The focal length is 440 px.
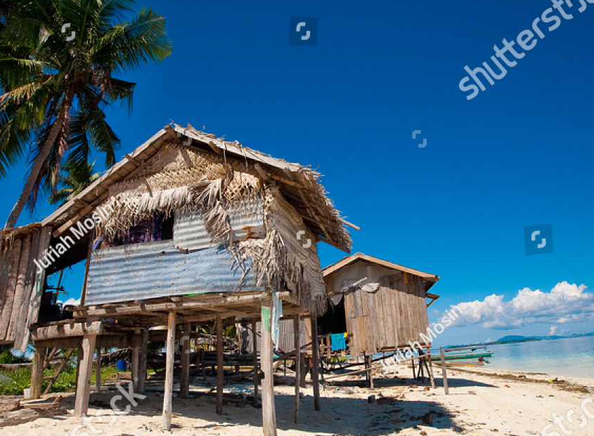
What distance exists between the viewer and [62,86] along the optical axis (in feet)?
52.7

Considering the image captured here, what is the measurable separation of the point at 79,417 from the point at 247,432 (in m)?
4.06

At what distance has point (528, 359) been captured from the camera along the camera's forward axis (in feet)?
190

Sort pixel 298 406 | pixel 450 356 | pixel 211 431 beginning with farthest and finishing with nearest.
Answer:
1. pixel 450 356
2. pixel 298 406
3. pixel 211 431

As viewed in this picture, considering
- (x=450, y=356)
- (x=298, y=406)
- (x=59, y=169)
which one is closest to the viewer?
(x=298, y=406)

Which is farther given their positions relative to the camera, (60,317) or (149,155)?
(60,317)

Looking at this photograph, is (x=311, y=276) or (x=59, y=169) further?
(x=59, y=169)

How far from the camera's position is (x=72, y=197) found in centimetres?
1151

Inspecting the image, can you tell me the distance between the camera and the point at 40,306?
1179cm

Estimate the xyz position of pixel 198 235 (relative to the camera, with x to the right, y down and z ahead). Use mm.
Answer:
(-2233, 446, 10085)

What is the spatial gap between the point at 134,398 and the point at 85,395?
2.34 m

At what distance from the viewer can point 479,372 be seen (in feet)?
105

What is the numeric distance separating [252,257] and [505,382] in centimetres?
1996

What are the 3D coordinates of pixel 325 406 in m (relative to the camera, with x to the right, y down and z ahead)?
(0.92, 6.24, 14.00)

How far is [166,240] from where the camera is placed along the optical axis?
409 inches

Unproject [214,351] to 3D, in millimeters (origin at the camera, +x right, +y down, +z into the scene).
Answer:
(-3981, 6557, 20858)

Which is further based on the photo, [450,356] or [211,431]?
[450,356]

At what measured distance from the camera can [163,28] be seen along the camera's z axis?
15.9 m

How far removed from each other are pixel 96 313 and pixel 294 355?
723 cm

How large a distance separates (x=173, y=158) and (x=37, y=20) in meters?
8.71

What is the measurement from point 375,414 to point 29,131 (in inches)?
610

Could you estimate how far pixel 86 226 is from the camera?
1167 centimetres

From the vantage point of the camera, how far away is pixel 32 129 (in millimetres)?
16460
